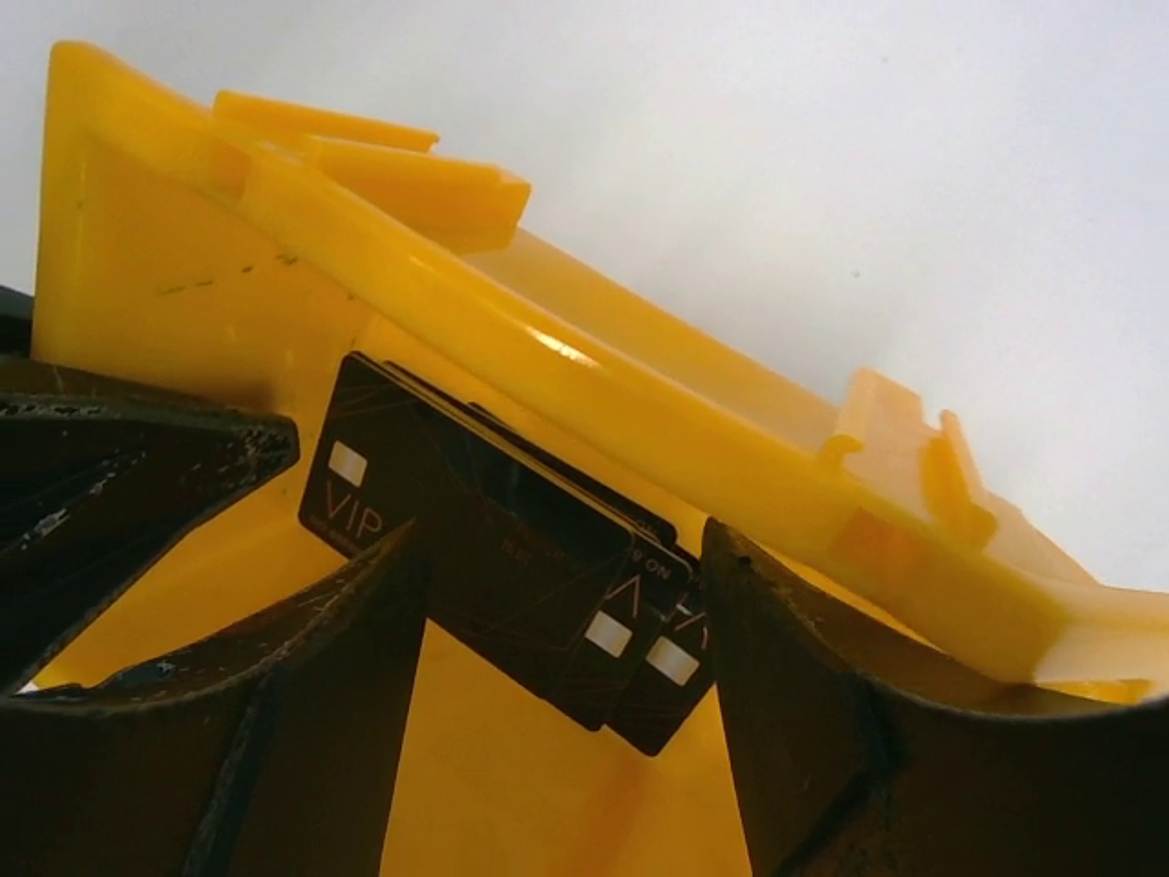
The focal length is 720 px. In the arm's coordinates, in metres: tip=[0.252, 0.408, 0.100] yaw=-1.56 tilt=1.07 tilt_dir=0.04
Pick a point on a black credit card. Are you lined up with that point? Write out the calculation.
Black credit card: at (671, 680)
Going straight down, the gripper lands at: (570, 542)
Gap right in the image ≈ 0.023 m
Gap up in the image ≈ -0.031 m
Image right, in the arm's axes = (cos(yaw), sin(yaw)) = (cos(-1.56), sin(-1.56)) = (0.011, -1.000)
Image up, in the arm's axes = (-sin(yaw), cos(yaw)) = (1.000, 0.011)
Move = gap right × image right + gap up × image up = 0.023 × (0.011, -1.000) + (-0.031) × (1.000, 0.011) = (-0.031, -0.023) m
New position = tip + move = (0.252, 0.408) + (-0.031, -0.023) = (0.221, 0.385) m
Length of the move = √((-0.031)² + (-0.023)²) = 0.039 m
Lined up (within 0.02 m)? 0.039 ≥ 0.02, so no
